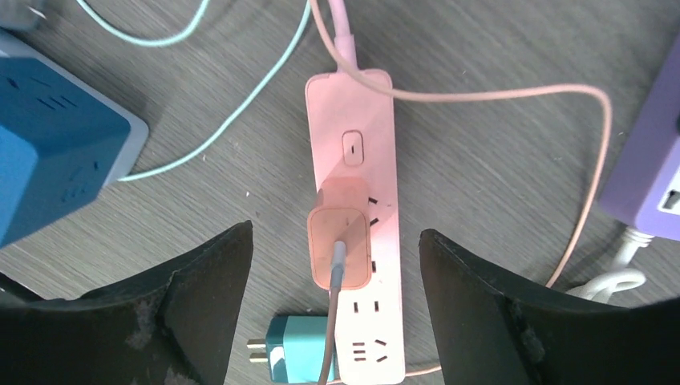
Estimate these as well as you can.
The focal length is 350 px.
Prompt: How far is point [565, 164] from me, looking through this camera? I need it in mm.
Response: Approximately 206 mm.

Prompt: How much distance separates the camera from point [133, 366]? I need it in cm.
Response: Approximately 6.6 cm.

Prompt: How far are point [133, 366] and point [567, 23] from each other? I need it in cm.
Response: Approximately 23.2 cm.

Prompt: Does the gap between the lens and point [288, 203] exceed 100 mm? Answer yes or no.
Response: Yes.

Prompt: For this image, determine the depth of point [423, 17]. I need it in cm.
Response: Approximately 18.4 cm.

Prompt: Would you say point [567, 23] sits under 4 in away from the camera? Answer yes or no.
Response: No.

